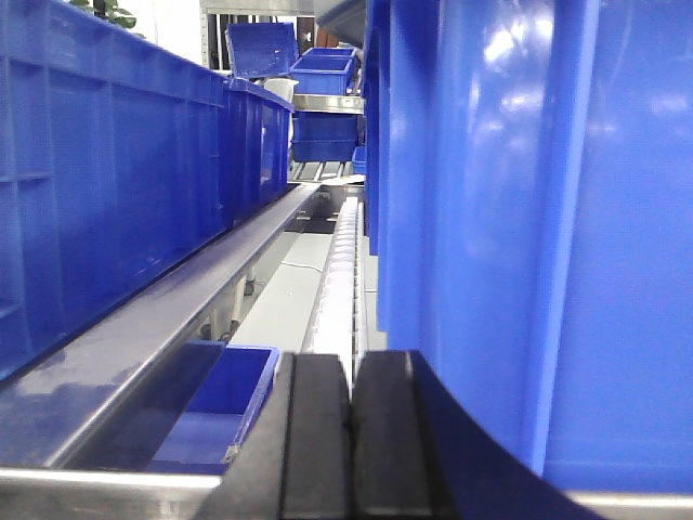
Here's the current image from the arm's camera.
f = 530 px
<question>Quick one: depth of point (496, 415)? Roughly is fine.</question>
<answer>7 in</answer>
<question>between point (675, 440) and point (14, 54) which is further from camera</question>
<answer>point (14, 54)</answer>
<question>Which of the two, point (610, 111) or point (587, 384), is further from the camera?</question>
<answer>point (587, 384)</answer>
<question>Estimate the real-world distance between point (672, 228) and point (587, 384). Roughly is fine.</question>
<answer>2 in</answer>
